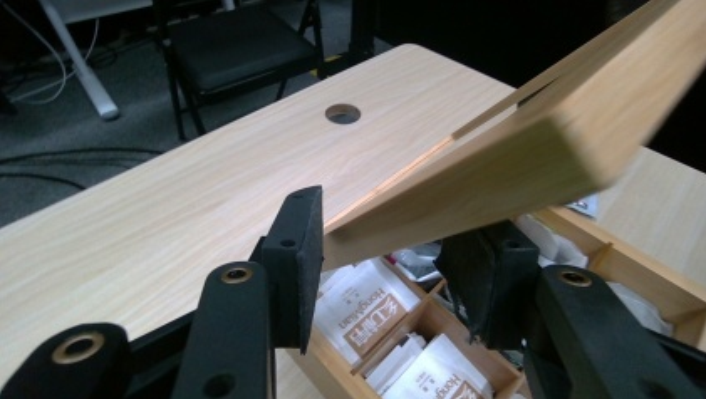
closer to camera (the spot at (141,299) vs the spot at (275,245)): The spot at (275,245)
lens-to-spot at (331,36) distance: 197.1 cm
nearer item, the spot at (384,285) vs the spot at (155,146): The spot at (384,285)
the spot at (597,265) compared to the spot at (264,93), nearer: The spot at (597,265)
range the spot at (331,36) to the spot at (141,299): 192.4 cm
